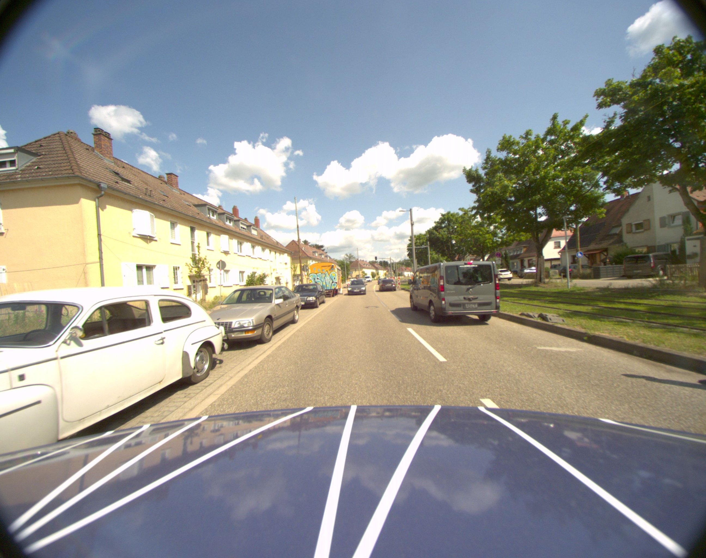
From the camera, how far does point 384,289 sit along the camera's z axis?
26154mm

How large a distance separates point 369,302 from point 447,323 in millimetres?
10647

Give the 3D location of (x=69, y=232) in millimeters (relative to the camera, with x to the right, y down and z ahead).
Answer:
(-12314, -2123, 10718)

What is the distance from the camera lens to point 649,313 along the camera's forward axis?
827 cm

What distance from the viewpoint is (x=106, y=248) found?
11.7m

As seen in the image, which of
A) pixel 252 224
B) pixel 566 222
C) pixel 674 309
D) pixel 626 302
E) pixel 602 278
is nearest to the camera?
pixel 674 309

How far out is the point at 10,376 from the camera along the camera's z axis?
1922 millimetres

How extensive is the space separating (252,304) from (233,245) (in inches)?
646

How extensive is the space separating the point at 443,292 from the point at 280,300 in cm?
543

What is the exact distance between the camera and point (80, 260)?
1072 centimetres

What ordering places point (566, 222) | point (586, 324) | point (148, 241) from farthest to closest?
point (566, 222) > point (148, 241) > point (586, 324)

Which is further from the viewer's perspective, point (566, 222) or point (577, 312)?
point (566, 222)

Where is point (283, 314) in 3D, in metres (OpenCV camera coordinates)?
(-2.14, 0.98, 7.52)

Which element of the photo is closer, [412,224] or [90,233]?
[90,233]

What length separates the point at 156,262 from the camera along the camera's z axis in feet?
47.1

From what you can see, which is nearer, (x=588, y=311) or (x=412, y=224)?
(x=588, y=311)

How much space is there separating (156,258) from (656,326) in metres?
21.2

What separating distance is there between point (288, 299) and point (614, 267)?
101 ft

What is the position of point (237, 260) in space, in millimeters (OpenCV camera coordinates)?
(-10935, -1998, 23242)

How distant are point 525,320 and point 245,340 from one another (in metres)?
7.90

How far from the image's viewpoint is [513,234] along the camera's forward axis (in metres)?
24.7

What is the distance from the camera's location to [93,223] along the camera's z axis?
11094 mm

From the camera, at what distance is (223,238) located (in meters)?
21.0
